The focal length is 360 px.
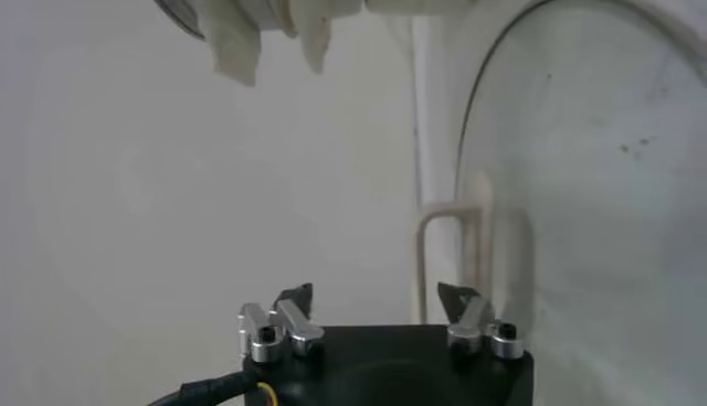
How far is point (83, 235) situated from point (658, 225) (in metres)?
0.757

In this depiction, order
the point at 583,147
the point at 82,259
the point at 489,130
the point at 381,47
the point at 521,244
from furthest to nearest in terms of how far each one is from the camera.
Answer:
the point at 82,259 > the point at 381,47 > the point at 489,130 > the point at 521,244 > the point at 583,147

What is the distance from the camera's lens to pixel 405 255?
61.3cm

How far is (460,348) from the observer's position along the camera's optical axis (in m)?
0.155

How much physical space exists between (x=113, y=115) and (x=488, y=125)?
23.85 inches

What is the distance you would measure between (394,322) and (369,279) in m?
0.088

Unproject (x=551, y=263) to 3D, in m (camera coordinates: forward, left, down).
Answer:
(0.196, -0.106, 0.031)

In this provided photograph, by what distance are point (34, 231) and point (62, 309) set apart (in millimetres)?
144

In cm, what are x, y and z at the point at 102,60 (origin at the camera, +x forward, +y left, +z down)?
(58.5, 41.6, -23.9)

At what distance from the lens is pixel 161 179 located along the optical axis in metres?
0.606

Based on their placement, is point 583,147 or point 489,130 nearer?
point 583,147

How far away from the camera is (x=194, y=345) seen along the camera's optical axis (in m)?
0.638

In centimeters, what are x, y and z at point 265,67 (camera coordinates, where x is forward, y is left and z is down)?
(58.5, 14.8, -22.4)

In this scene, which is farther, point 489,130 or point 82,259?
point 82,259

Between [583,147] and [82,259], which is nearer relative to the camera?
[583,147]

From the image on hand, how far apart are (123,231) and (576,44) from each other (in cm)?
68.4

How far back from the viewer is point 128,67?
586 millimetres

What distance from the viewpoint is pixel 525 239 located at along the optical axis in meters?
0.225

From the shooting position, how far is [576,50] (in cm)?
16.1

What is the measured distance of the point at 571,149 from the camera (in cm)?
17.0

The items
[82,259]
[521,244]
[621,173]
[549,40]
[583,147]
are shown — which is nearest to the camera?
[621,173]

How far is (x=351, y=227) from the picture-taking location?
2.004ft

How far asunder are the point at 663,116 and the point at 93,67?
0.736 m
